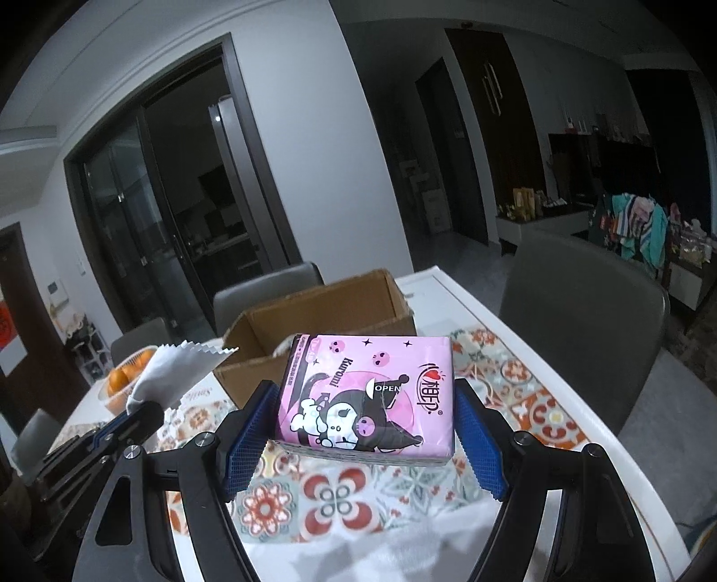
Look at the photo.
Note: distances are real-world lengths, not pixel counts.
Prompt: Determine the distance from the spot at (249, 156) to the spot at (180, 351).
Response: 1.575 m

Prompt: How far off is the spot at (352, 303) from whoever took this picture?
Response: 0.413 m

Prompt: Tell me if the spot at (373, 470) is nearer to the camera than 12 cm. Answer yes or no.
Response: no

